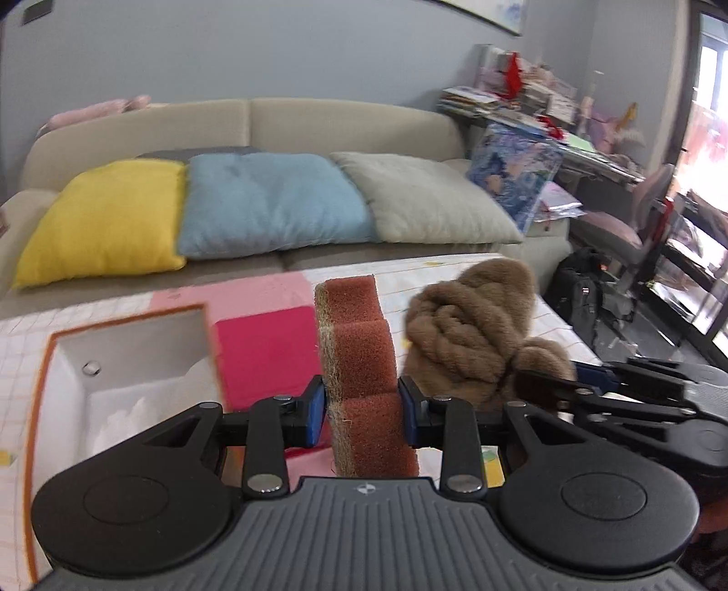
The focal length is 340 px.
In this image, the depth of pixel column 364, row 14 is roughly 1080 millimetres.
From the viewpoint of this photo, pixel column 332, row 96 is 1289 millimetres away.
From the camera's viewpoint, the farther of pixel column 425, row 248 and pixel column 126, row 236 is pixel column 425, row 248.
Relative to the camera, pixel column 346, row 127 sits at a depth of 1224 millimetres.
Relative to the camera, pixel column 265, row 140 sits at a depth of 1108 millimetres.
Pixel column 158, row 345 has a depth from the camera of 352 millimetres.
